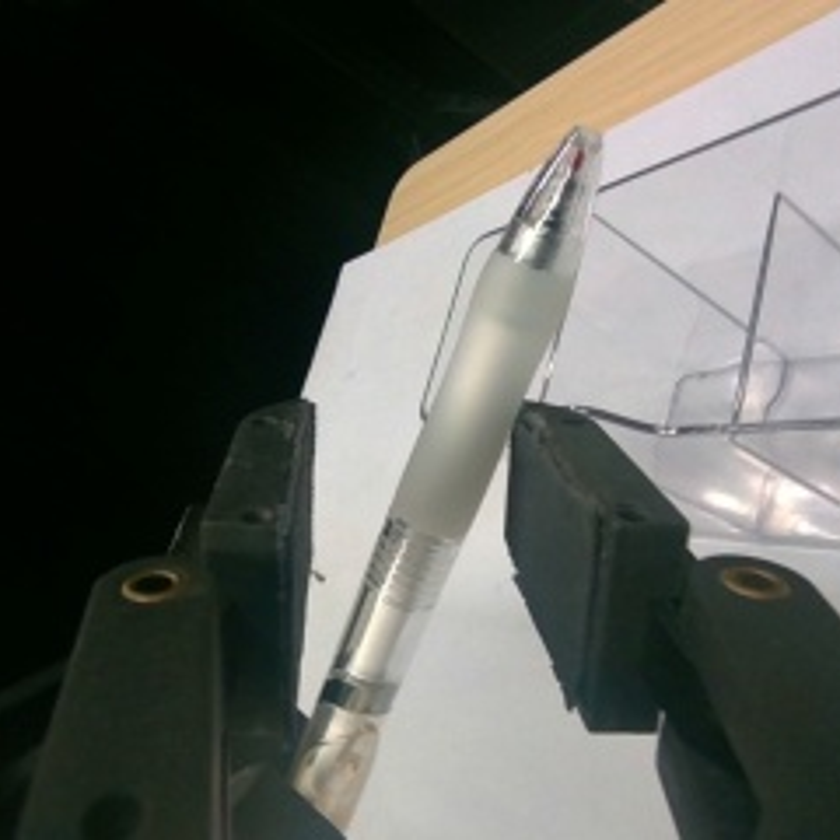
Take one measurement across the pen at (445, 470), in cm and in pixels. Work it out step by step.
Actual size ≈ 1.1 cm
Edges: (410, 456), (485, 487)
Apparent size = √((485 − 410)² + (487 − 456)²) = 81 px
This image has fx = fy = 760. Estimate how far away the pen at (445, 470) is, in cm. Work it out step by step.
Depth = focal length × actual size / apparent size = 760 × 1.1 / 81 = 10.3 cm
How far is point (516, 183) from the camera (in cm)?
42.0
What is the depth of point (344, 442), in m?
0.473
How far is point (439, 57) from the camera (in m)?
1.379
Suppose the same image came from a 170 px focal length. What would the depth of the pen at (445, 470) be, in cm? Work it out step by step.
Depth = focal length × actual size / apparent size = 170 × 1.1 / 81 = 2.3 cm
